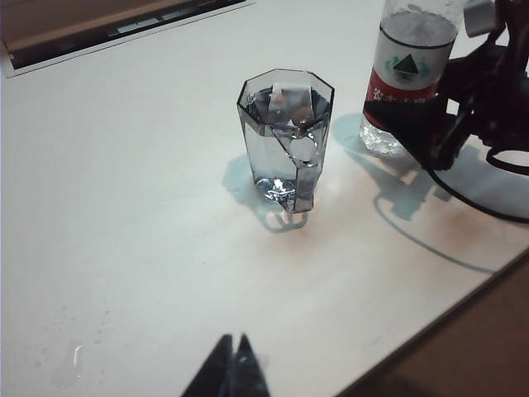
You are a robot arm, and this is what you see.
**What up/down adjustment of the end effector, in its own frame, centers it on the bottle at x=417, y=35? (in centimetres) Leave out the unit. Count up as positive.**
4.7

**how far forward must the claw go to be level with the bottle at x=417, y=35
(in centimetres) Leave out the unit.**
27.1

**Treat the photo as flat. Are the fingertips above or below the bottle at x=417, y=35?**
below

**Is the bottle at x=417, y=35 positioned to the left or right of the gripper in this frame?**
right

